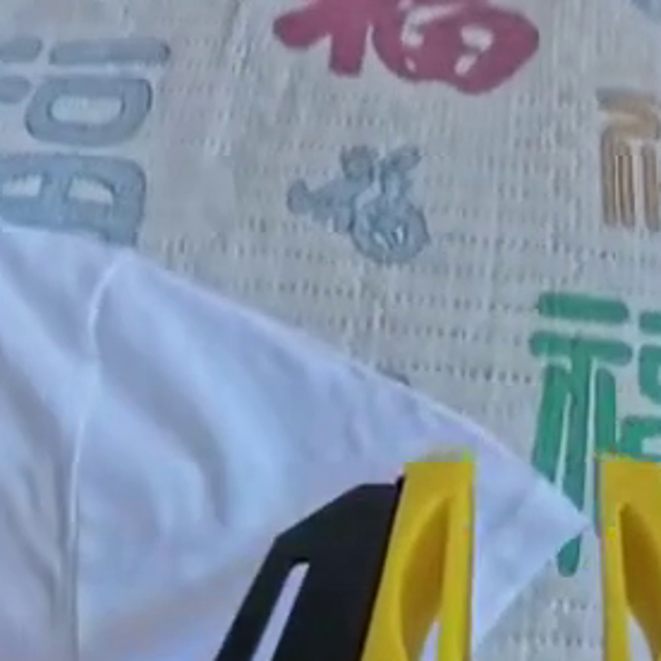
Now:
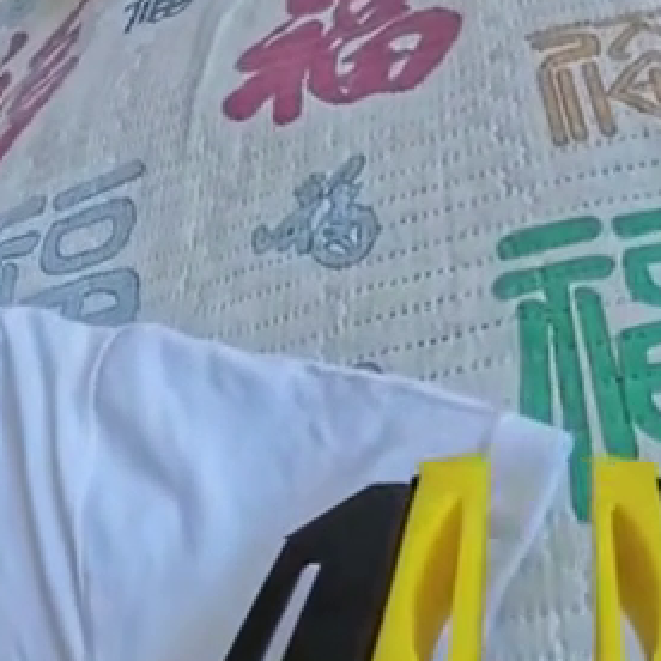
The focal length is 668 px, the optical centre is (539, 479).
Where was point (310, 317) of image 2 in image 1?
[340, 302]
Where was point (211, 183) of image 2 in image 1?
[246, 106]
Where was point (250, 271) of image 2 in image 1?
[280, 228]
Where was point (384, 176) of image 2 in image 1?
[440, 180]
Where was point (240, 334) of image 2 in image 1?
[263, 292]
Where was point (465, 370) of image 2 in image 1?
[489, 411]
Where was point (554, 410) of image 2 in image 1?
[558, 474]
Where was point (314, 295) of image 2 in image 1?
[349, 282]
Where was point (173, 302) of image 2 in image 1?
[185, 228]
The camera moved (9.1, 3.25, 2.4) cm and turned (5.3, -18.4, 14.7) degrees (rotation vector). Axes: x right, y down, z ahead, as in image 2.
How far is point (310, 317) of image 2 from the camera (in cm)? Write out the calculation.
Match in image 1: (340, 302)
Lens distortion: too large to triangulate
Depth by eye ≈ 27.1 cm
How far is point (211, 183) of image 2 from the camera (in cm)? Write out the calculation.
Match in image 1: (246, 106)
Lens distortion: too large to triangulate
Depth by eye ≈ 31.2 cm
